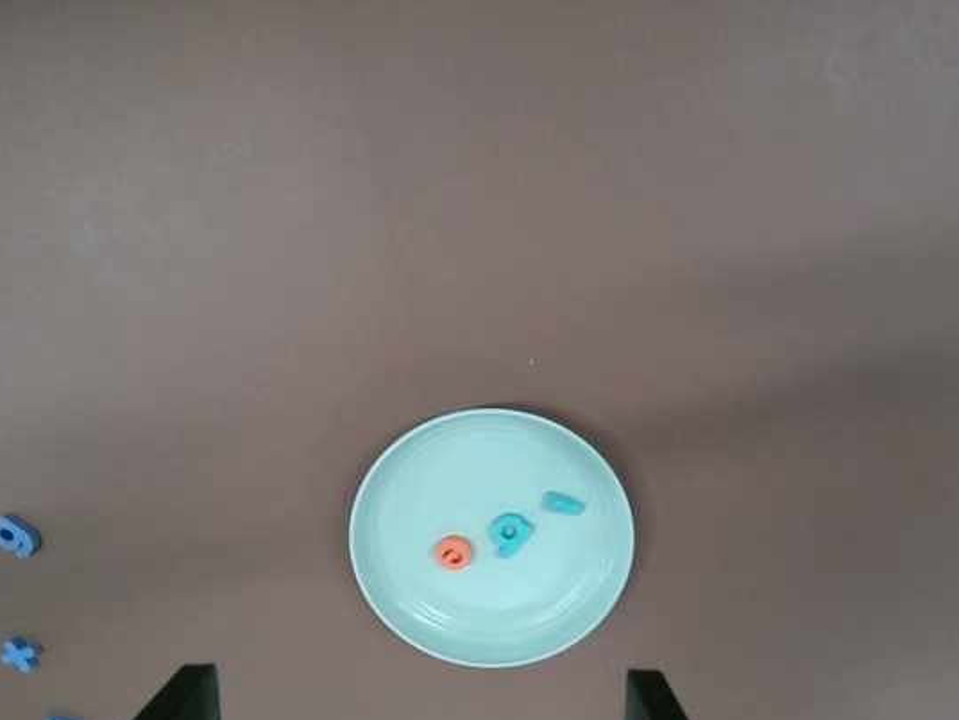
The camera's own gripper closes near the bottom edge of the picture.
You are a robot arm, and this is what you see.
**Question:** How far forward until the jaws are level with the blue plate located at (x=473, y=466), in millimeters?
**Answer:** About 329 millimeters.

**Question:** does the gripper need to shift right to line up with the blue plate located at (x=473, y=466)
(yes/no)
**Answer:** Yes.

